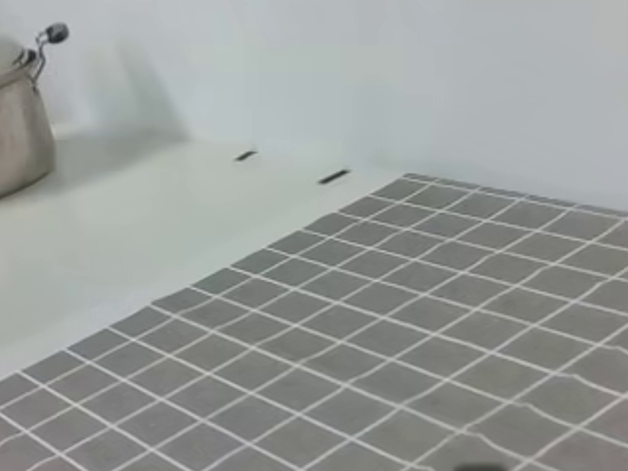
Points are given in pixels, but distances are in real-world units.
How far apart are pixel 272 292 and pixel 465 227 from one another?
15.9cm

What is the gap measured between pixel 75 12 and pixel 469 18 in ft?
2.055

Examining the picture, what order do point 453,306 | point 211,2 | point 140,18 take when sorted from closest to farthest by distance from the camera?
point 453,306, point 211,2, point 140,18

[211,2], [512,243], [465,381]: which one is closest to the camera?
[465,381]

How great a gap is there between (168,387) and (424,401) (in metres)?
0.172

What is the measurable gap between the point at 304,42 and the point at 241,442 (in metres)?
0.521

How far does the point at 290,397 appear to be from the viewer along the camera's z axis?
72.4cm

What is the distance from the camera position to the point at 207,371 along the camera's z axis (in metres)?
0.775

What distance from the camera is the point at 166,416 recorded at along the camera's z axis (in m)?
0.727

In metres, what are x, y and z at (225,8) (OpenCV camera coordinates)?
(-0.087, -0.222, 1.186)

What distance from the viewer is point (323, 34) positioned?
1.088 meters

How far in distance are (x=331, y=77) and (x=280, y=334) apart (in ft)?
1.191

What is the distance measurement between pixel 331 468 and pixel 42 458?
18.4cm

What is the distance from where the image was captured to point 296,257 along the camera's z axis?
3.041ft

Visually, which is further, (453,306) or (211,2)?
(211,2)

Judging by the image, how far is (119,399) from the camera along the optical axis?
2.497ft

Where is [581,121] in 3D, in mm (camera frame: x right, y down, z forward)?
(192, -82, 902)

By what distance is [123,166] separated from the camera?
4.197ft

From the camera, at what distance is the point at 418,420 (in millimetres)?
673

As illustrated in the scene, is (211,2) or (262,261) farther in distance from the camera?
(211,2)

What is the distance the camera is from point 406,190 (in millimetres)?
1022

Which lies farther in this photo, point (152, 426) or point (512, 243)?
point (512, 243)

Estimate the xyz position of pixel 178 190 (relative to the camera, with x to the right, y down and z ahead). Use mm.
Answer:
(-133, -45, 1169)
